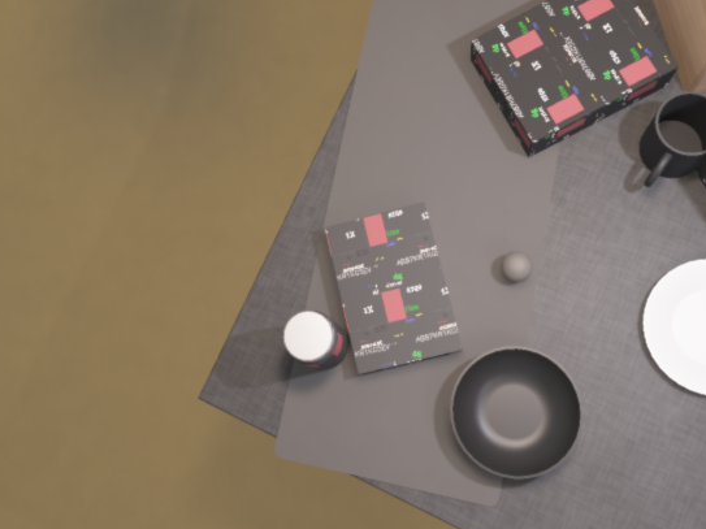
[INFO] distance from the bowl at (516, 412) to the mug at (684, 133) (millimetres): 423
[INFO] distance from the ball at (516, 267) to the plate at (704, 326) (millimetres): 241
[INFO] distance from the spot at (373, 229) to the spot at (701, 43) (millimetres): 456
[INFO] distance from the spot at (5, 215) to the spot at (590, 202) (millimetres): 1553
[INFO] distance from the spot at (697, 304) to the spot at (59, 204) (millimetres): 1569
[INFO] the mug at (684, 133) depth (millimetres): 1092
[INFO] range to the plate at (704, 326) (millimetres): 1045
